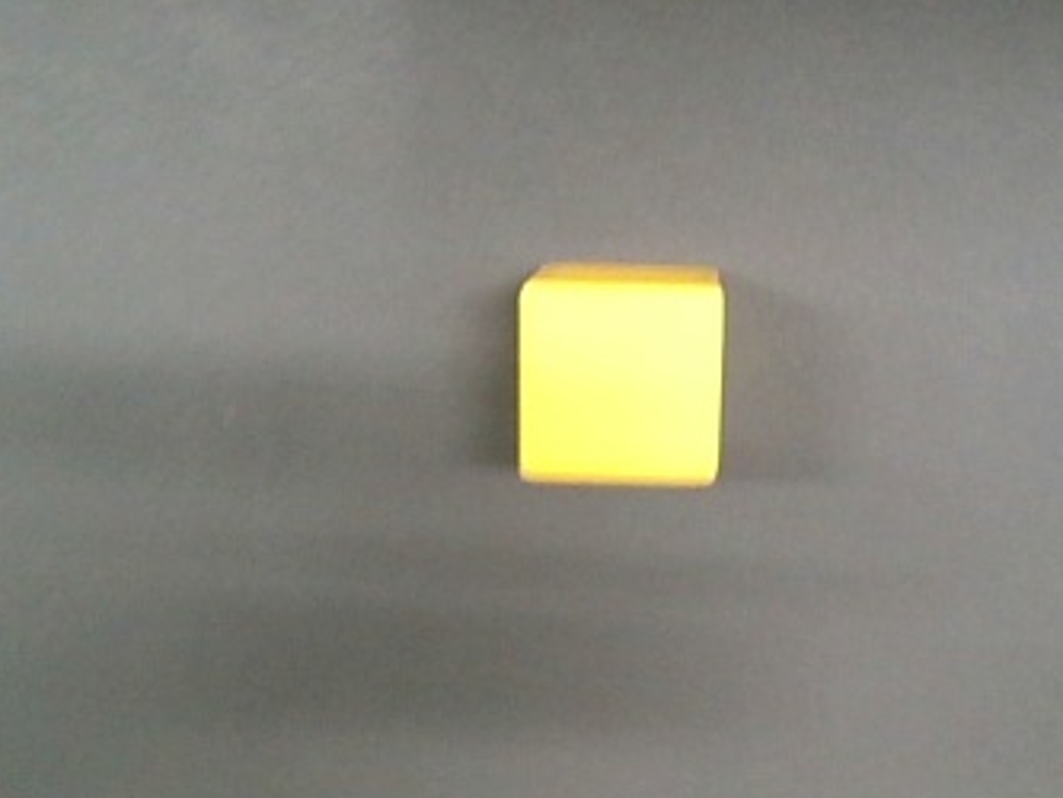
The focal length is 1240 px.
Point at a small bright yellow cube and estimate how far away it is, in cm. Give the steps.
Location: (624, 343)
Edge pixels: (522, 371), (720, 377)
Span in the image = √((720 - 522)² + (377 - 371)²) = 198 px
True span ≈ 4.8 cm
Distance = focal length × true span / span in the image = 1240 × 4.8 / 198 = 30.1 cm
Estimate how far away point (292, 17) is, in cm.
32.9
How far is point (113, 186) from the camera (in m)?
0.338
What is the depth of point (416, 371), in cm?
35.1
